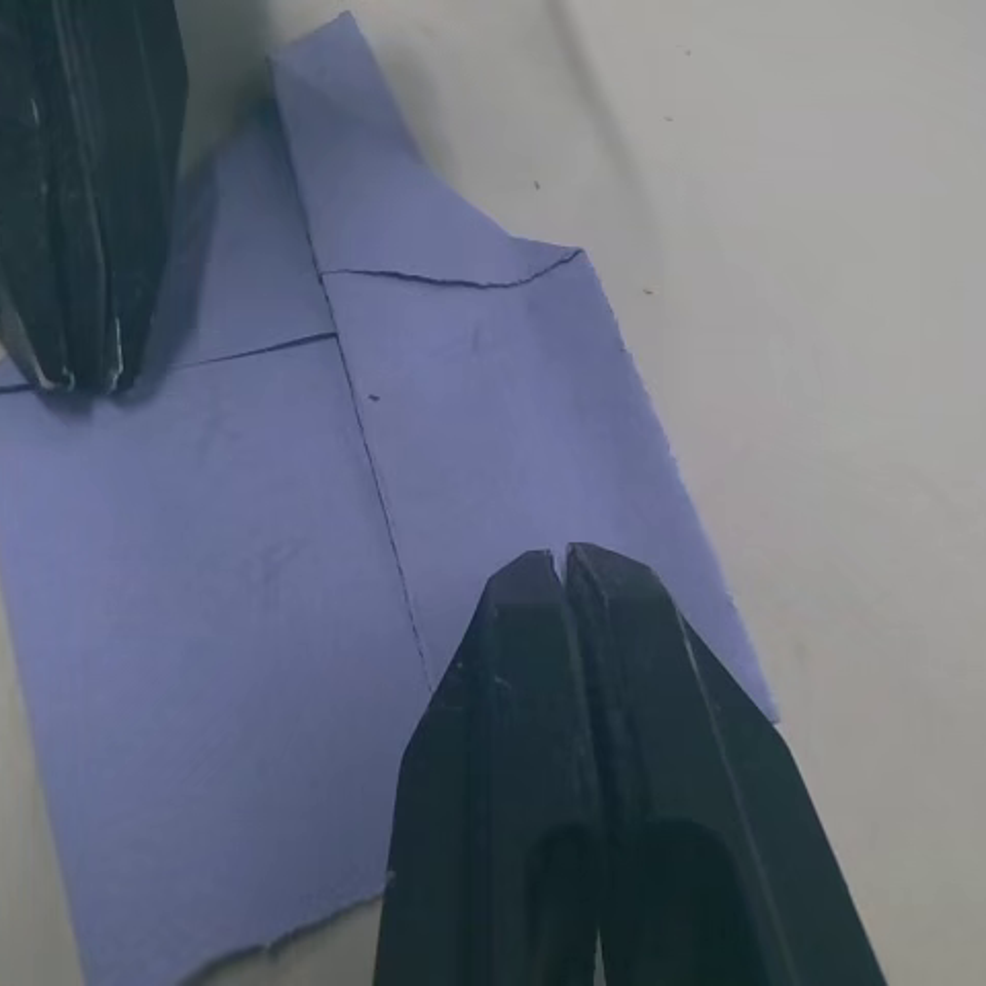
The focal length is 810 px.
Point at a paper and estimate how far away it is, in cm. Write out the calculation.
Position in the image: (251, 549)
Edge pixels: (8, 607), (622, 344)
Size in pixels = sqrt((622 - 8)^2 + (607 - 344)^2) = 668 px
Real size: about 9.3 cm
Depth = focal length * real size / size in pixels = 810 * 9.3 / 668 = 11.3 cm
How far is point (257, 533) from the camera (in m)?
0.105
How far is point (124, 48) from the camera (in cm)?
9.7
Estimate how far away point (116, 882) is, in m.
0.084
